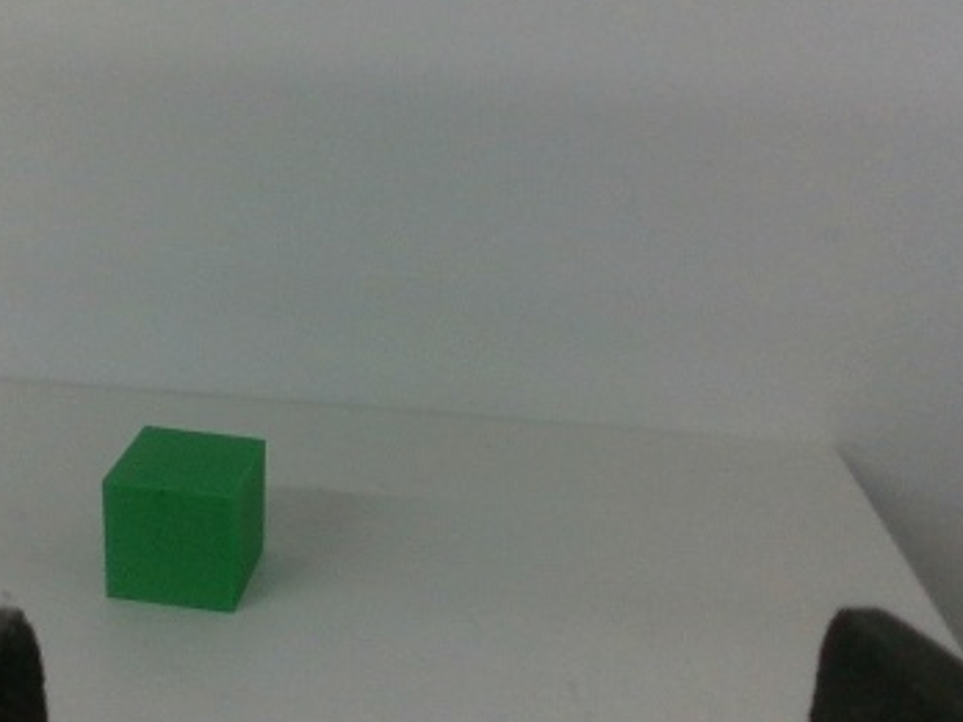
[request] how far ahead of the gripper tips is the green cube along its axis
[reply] 32.0 centimeters
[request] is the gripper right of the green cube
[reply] yes
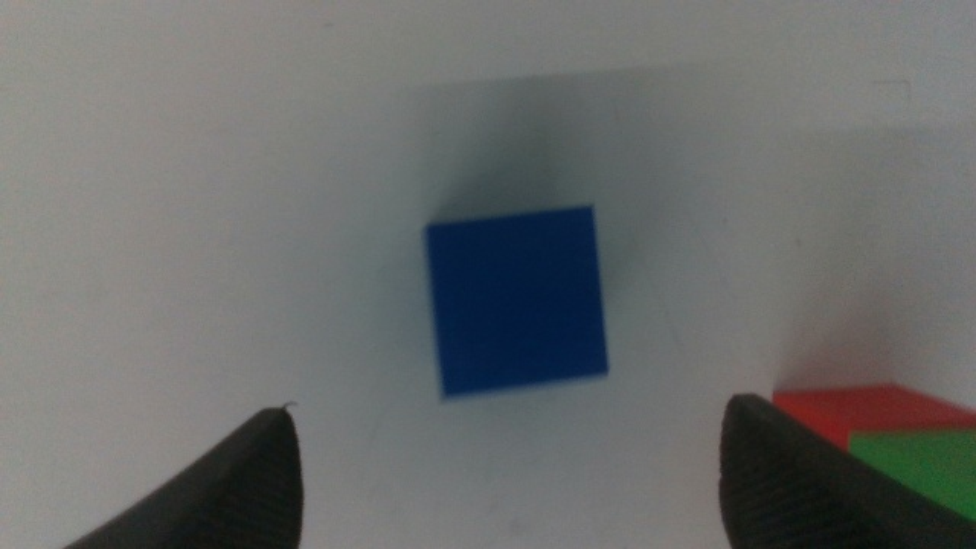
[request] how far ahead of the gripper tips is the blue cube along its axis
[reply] 8.3 centimeters
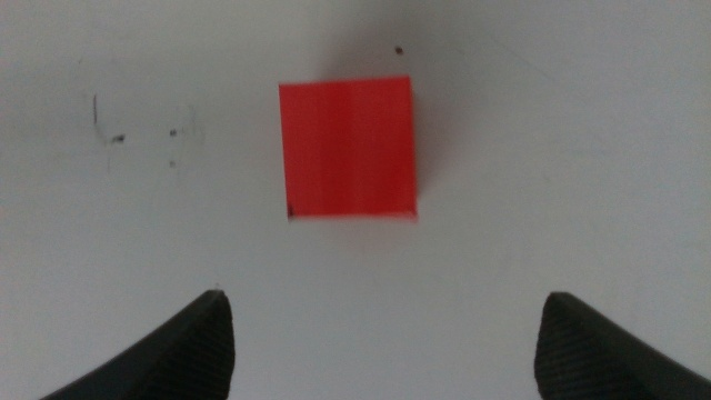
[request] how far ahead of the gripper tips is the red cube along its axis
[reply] 7.9 centimeters
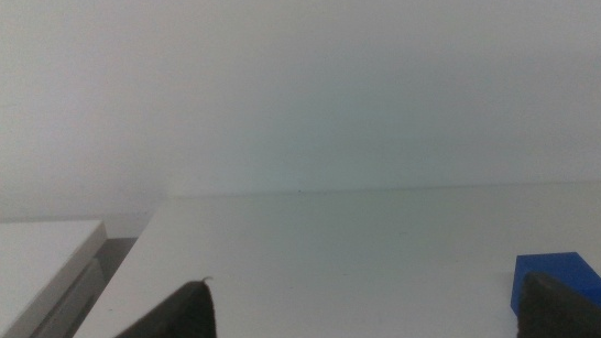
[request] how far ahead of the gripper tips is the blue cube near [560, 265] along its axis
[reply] 24.0 centimeters
